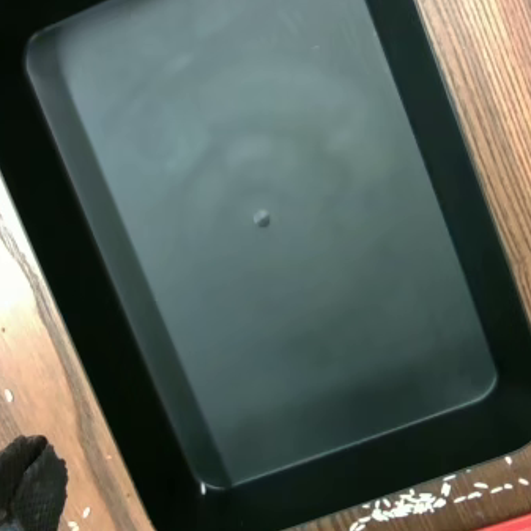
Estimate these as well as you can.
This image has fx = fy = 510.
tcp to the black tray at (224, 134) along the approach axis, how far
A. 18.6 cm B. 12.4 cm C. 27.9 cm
A. 18.6 cm
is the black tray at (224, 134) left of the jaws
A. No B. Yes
B. Yes
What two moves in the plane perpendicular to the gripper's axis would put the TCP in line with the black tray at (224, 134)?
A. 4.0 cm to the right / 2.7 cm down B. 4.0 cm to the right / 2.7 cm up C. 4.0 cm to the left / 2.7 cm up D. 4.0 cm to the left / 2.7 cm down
C. 4.0 cm to the left / 2.7 cm up
